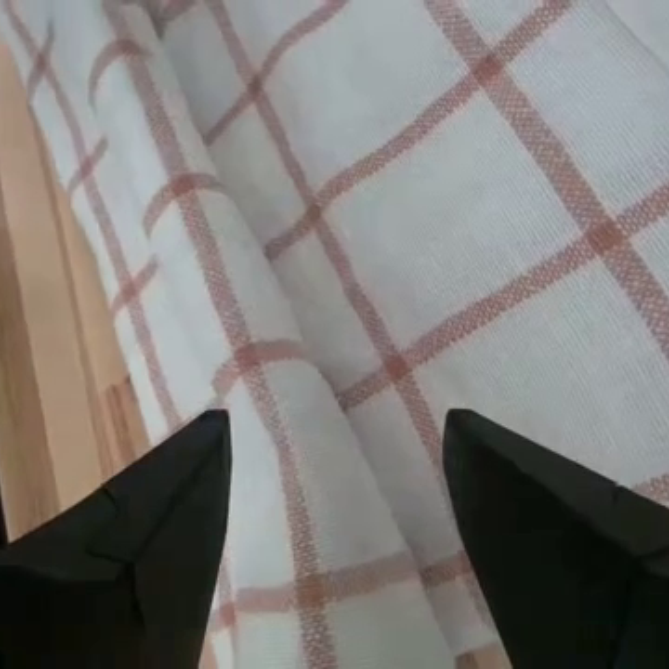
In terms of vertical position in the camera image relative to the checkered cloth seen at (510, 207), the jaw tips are further down.
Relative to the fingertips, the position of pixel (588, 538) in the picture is lower.
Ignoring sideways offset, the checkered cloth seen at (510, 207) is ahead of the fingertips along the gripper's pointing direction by 67 mm.
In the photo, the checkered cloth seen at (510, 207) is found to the right of the gripper.
